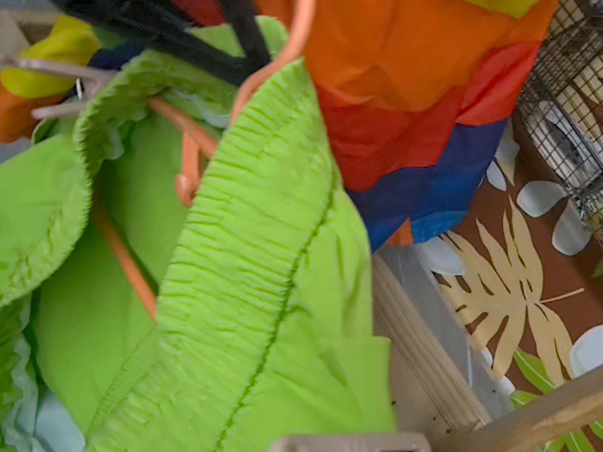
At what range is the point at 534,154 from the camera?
593mm

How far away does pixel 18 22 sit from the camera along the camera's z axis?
54.7 cm

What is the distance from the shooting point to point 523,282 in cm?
63.7

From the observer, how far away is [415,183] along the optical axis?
45.3cm

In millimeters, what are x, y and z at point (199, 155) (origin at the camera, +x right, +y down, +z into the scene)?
(-44, -31, 266)

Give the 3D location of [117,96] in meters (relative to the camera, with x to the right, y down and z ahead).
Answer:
(-0.078, -0.054, 0.263)

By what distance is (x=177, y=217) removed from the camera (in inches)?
12.21

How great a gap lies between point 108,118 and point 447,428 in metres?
0.472

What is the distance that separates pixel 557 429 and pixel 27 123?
1.255 ft

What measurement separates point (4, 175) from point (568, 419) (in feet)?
1.234

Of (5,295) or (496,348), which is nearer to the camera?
(5,295)

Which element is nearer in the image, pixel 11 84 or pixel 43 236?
pixel 43 236

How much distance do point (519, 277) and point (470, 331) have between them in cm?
12.0

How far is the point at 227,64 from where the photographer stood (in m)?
0.240

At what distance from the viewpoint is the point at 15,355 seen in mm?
342

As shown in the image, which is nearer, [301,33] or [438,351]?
[301,33]

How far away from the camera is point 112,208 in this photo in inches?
13.34
